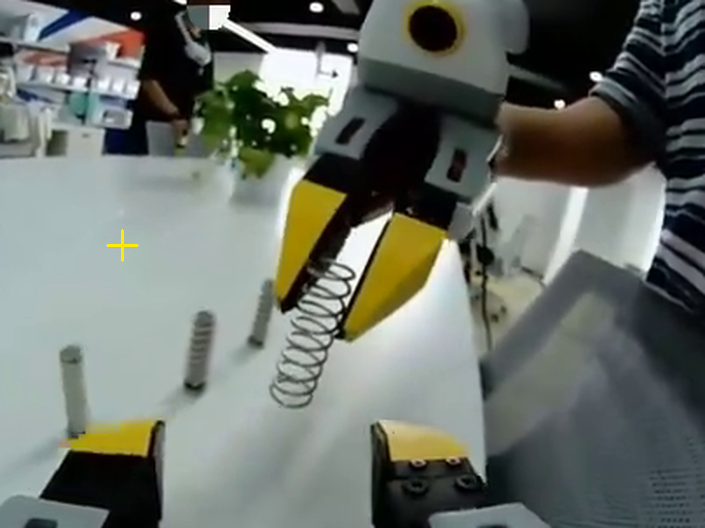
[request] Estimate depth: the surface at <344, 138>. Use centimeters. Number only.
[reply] 15.9
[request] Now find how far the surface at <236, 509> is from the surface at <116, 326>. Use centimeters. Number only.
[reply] 18.2
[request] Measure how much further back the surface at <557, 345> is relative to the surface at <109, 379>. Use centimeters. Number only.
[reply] 13.0
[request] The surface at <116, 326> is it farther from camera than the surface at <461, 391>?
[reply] no
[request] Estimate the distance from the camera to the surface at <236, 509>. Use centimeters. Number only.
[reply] 14.6
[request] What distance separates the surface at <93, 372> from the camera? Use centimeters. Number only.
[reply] 19.2
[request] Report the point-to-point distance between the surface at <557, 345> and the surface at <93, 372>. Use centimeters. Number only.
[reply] 39.8
